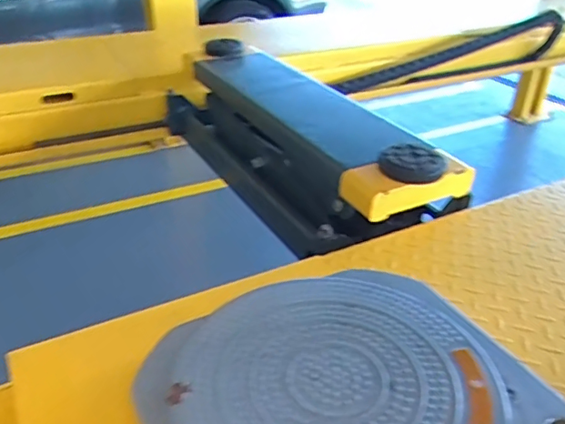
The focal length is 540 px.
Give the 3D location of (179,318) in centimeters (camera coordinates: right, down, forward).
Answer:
(-13.0, 13.4, 69.0)

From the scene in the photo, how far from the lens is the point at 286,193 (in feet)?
3.654

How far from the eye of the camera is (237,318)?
62.8cm

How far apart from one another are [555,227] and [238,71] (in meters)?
0.897

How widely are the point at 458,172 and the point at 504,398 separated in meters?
0.463

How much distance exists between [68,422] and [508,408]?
0.445 metres

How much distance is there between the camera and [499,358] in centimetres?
59.8

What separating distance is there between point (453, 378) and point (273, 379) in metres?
0.183

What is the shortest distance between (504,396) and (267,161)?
29.20 inches

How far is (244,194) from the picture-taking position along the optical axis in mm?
1253

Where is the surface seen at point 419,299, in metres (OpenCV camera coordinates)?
(0.169, 0.108, 0.668)

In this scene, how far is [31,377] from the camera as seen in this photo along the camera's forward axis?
60.0 cm

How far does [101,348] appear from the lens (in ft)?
2.100

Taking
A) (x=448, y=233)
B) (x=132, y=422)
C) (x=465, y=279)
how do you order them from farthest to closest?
(x=448, y=233)
(x=465, y=279)
(x=132, y=422)

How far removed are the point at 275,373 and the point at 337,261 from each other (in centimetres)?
27.9

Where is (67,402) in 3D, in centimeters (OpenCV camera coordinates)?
(-22.7, 20.1, 57.5)

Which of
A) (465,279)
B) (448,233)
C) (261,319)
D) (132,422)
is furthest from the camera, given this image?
(448,233)

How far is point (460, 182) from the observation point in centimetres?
91.1

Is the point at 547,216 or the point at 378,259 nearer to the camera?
the point at 378,259

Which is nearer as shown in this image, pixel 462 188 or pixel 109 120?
pixel 462 188

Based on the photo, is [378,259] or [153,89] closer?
[378,259]

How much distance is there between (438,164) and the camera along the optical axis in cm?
93.3

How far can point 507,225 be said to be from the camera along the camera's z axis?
2.929 feet
